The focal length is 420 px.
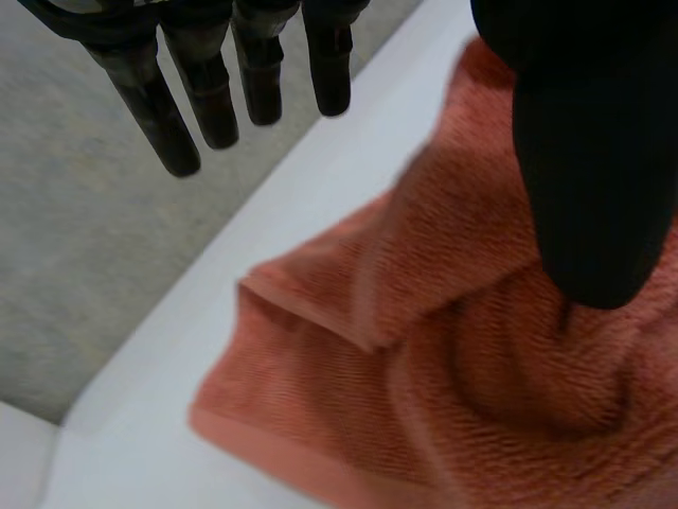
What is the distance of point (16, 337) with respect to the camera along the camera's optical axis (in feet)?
1.517

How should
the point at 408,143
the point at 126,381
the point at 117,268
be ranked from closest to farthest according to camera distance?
the point at 408,143 < the point at 126,381 < the point at 117,268

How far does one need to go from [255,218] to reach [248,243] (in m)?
0.049

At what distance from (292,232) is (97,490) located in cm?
23.7

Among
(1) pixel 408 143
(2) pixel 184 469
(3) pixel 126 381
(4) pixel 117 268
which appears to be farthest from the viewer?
(4) pixel 117 268

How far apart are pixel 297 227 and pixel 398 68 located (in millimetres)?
240

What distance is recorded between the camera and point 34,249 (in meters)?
0.456

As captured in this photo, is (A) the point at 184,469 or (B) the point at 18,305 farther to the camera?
(B) the point at 18,305

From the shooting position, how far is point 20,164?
0.437 metres

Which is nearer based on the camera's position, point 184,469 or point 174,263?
point 184,469

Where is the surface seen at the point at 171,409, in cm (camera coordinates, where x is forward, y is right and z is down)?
(29.4, -12.0, 10.8)

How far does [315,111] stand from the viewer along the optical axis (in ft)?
1.902

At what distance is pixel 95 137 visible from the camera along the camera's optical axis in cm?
46.4

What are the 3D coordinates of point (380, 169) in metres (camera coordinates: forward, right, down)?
(0.315, 0.031, -0.067)

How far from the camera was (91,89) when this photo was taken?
45.5 centimetres

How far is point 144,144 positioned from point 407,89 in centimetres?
31.0

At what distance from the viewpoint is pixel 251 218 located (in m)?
0.477

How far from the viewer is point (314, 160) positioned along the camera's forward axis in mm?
457

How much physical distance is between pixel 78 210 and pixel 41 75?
0.469 ft

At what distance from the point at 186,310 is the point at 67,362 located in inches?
7.72

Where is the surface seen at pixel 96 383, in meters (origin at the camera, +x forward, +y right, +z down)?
(0.484, -0.285, 0.147)

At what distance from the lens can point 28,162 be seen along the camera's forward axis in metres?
0.440
